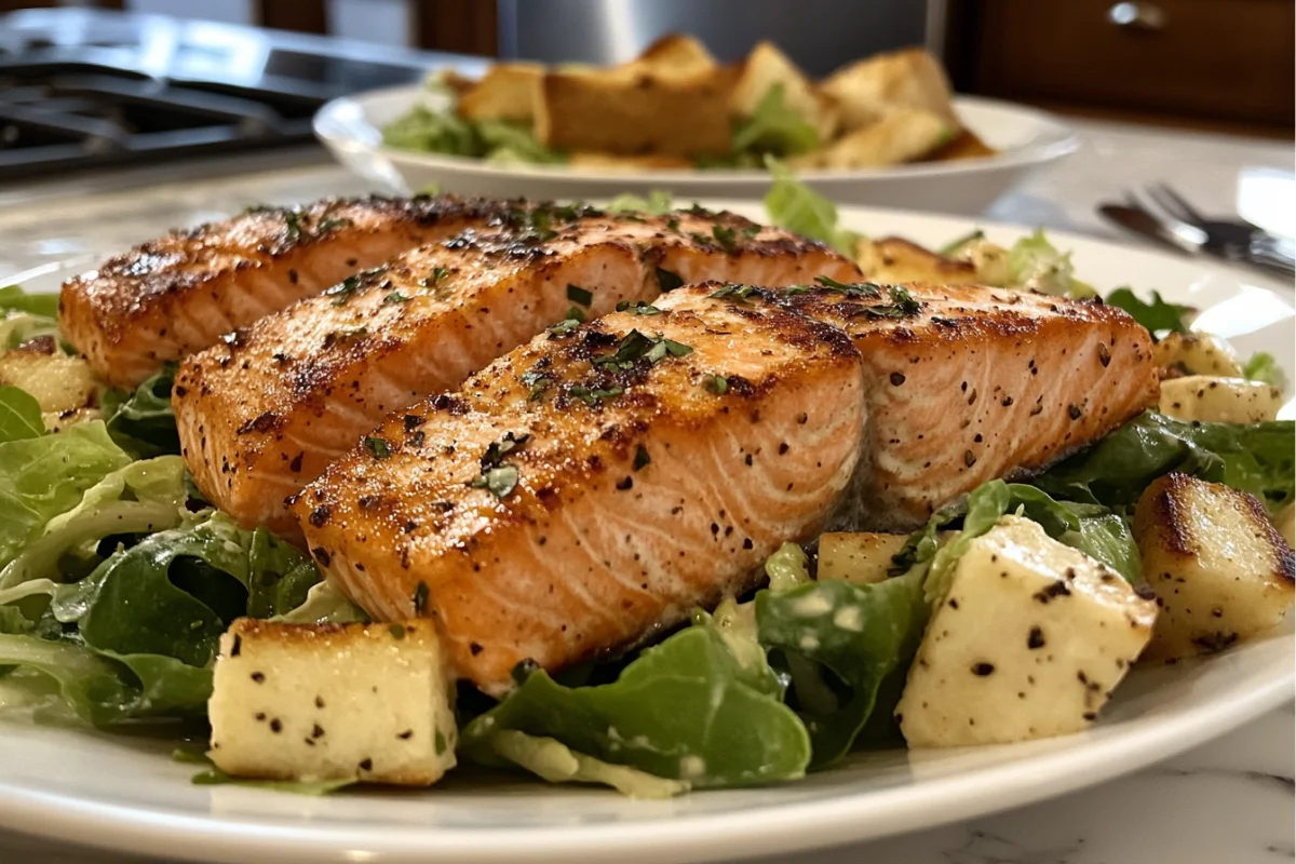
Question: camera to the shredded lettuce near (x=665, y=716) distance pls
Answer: Approximately 26cm.

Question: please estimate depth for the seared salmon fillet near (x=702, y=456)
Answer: Approximately 28cm.

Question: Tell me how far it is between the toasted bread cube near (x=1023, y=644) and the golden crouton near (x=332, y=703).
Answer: Approximately 9cm.

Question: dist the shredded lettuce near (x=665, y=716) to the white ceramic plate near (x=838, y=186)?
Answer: Approximately 31cm.

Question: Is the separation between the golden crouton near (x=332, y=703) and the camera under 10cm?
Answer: Nope.

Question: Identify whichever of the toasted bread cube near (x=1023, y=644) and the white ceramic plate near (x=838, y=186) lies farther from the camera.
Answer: The white ceramic plate.

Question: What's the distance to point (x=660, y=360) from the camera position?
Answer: Approximately 29cm.

